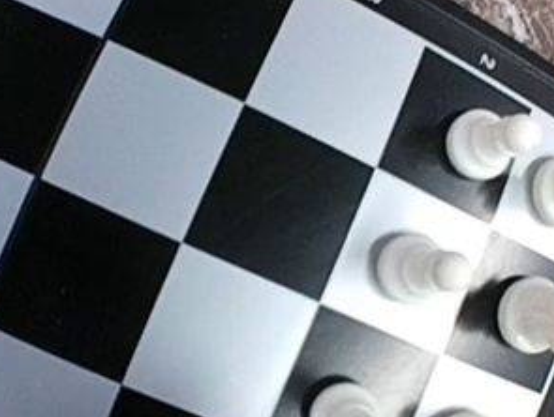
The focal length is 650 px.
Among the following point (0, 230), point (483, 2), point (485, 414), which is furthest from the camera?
point (483, 2)

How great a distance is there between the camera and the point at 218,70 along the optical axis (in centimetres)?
13.2

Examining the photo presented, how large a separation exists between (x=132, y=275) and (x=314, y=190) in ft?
0.136

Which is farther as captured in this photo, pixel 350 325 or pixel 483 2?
pixel 483 2

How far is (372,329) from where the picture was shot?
0.137 m

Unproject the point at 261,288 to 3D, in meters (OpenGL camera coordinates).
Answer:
(-0.003, -0.016, -0.132)

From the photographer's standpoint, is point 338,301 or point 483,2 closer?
point 338,301

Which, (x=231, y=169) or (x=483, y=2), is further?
(x=483, y=2)

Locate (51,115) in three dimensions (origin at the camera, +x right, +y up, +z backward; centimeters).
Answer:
(-4.6, 1.9, -12.5)

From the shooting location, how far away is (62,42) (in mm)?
126

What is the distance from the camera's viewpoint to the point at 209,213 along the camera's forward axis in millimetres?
131

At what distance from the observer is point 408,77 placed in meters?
0.141

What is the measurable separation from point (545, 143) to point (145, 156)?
95mm

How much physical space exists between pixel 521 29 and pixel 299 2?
70 millimetres

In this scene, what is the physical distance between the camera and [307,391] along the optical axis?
133 millimetres

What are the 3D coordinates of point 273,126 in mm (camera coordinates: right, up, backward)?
(-1, 17, -134)

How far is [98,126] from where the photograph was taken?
12.7 centimetres

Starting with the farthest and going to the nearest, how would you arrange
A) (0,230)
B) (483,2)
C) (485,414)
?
(483,2)
(485,414)
(0,230)

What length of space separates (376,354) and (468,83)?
0.215ft

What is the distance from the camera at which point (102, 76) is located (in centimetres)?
12.7

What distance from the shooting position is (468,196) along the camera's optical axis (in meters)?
0.143

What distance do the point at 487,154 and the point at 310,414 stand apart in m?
0.067

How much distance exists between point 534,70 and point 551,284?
52mm
